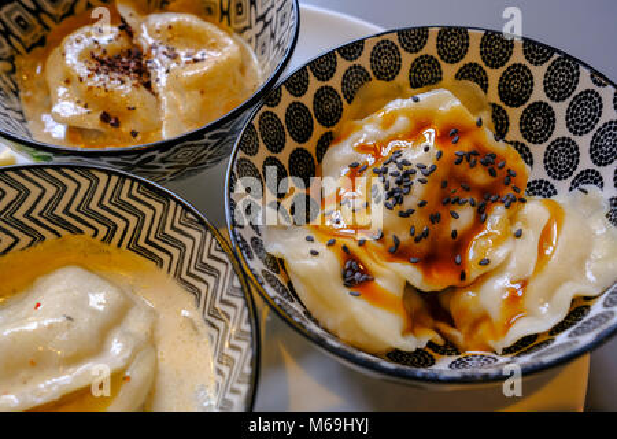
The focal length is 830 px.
how far is it the white dumpling at [427, 188] to the dumpling in broth at [100, 85]
Round it. Reply in plain English.
=> ~13 cm
Measure pixel [457, 346] to pixel [521, 92], straight line. Round it. Reply in plain English.
=> Looks like 10 cm.
Compared with the dumpling in broth at [100, 85], is pixel [595, 50] farther from the camera?
=> Yes.
